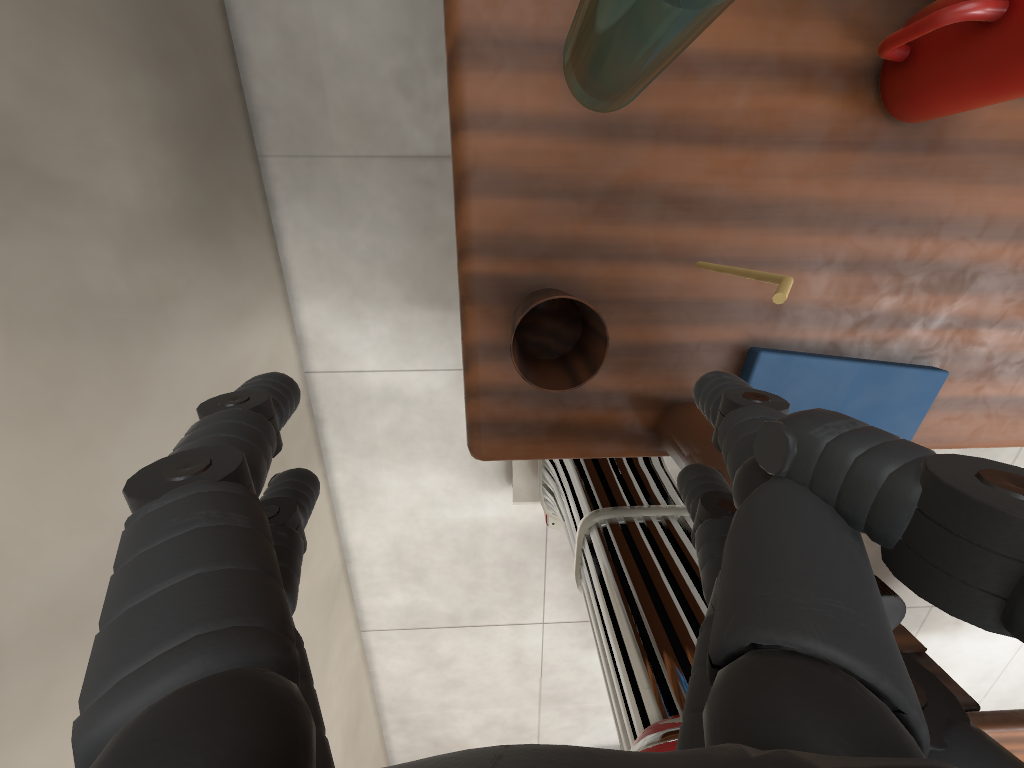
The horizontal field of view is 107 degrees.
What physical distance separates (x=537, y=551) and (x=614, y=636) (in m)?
1.028

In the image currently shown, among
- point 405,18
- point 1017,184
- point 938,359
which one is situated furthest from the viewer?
point 405,18

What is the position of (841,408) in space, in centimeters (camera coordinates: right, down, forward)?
(39.6, 2.9, 45.4)

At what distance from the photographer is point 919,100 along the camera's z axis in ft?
1.084

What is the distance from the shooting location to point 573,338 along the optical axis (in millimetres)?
422

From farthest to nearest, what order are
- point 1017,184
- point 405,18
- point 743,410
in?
point 405,18, point 1017,184, point 743,410

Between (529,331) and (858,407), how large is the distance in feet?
1.341

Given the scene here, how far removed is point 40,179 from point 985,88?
1033mm

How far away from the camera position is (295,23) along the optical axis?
896mm

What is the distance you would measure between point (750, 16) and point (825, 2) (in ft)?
0.215

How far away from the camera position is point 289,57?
919mm

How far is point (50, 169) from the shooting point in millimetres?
527

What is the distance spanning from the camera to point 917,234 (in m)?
0.405

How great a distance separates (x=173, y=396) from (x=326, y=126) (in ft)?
2.464

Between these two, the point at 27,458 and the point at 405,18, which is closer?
the point at 27,458

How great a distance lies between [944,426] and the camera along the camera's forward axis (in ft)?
1.627

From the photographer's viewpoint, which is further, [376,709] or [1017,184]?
[376,709]

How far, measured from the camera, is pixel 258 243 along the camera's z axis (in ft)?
3.237

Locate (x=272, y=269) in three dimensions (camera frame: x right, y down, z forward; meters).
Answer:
(-0.663, -0.317, 1.046)

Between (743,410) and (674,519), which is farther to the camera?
(674,519)

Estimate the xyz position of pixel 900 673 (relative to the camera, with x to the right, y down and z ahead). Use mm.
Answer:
(41, 30, 39)

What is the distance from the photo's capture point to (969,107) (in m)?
0.316
